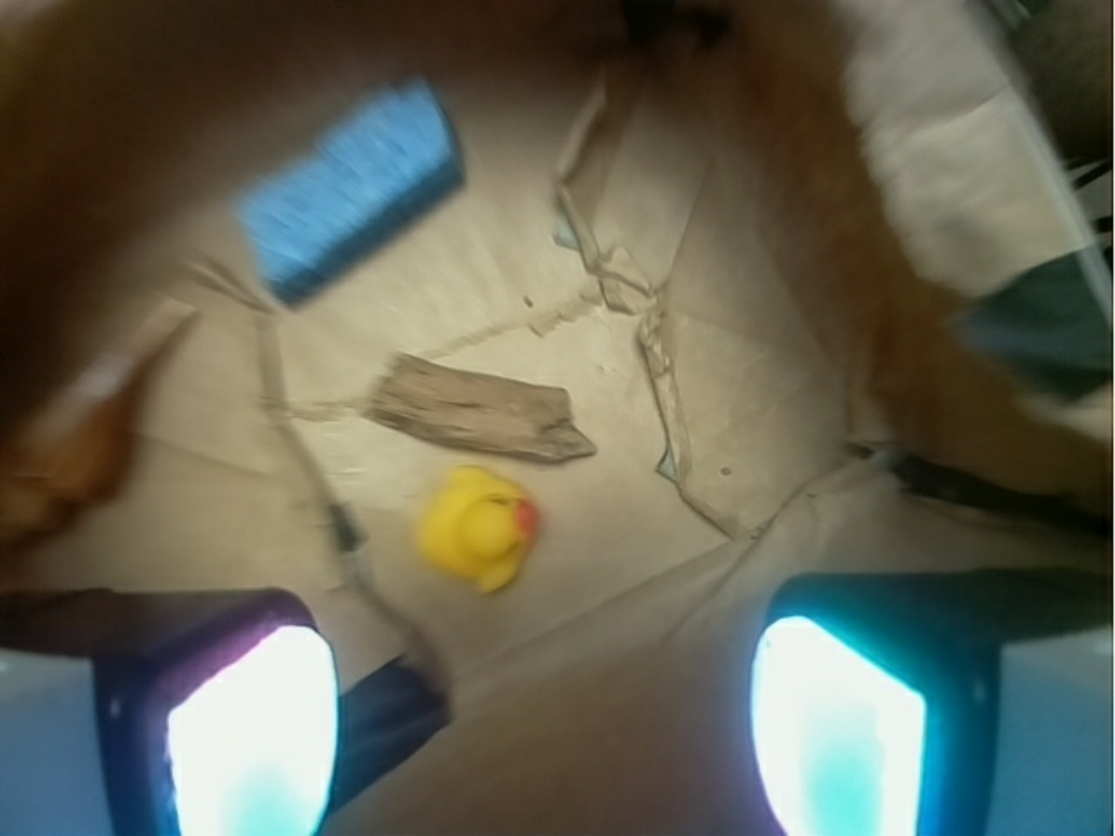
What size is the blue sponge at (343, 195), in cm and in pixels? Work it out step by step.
True size ≈ 6.6 cm
Endpoints: (257, 258), (448, 121)
Size in the image = sqrt((448 - 257)^2 + (258 - 121)^2) = 235 px
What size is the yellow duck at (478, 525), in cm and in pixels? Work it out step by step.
True size ≈ 3.1 cm
Endpoints: (453, 576), (504, 477)
Size in the image = sqrt((504 - 453)^2 + (576 - 477)^2) = 111 px
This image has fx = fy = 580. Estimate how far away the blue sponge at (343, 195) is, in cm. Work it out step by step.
Depth = focal length * true size / size in the image = 580 * 6.6 / 235 = 16.3 cm
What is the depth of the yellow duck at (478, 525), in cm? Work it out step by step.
Depth = focal length * true size / size in the image = 580 * 3.1 / 111 = 16.2 cm
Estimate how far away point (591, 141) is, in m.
0.177
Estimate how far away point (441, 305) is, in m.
0.179
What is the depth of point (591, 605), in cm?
17.4
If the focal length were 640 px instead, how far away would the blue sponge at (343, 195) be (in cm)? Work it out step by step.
Depth = focal length * true size / size in the image = 640 * 6.6 / 235 = 18.0 cm
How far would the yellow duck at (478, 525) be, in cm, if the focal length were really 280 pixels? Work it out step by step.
Depth = focal length * true size / size in the image = 280 * 3.1 / 111 = 7.8 cm
